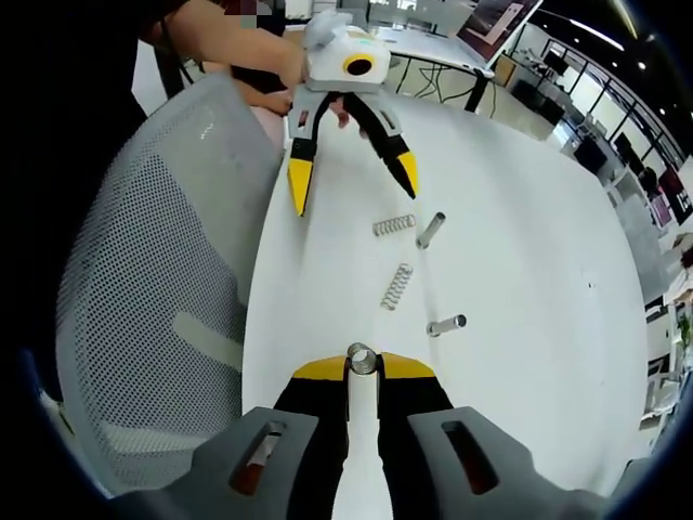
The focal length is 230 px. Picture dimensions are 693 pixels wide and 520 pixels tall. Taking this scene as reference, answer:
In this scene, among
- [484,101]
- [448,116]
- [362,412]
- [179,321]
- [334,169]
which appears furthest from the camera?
[484,101]

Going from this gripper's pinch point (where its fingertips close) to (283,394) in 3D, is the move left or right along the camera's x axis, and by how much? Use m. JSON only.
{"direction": "left", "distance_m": 0.031}

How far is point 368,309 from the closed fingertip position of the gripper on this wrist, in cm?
10.5

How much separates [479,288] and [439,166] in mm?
210

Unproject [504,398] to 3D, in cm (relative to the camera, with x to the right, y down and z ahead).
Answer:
(17.7, 16.9, 19.2)

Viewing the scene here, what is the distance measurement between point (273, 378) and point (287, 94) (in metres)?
0.963

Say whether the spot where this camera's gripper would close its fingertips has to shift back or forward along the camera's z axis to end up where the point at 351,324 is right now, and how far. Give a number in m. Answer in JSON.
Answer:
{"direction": "forward", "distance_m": 0.096}

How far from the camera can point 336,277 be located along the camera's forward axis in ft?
0.792

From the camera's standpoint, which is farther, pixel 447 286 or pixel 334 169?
pixel 334 169

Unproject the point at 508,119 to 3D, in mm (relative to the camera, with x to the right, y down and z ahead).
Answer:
(2086, -1875, 2212)

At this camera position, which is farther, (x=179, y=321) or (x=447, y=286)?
(x=447, y=286)

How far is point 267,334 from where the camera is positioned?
0.207 metres

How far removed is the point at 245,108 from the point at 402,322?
0.329 meters

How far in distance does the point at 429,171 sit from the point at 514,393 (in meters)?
0.344

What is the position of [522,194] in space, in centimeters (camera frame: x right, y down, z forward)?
(32.4, -12.1, 35.1)

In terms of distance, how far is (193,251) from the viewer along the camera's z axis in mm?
181

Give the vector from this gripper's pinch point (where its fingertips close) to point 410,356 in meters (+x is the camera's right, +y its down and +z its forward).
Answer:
(0.051, 0.040, 0.086)

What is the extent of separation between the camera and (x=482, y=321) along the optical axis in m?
0.234

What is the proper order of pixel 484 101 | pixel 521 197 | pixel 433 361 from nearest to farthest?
pixel 433 361 < pixel 521 197 < pixel 484 101

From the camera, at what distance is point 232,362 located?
0.209 meters

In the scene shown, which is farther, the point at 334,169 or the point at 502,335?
the point at 334,169

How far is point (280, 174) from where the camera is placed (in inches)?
11.74

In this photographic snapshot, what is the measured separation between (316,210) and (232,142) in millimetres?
140

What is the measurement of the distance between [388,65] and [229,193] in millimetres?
216

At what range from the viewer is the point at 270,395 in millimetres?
180

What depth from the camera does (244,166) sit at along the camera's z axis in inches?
9.80

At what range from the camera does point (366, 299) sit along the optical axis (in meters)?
0.234
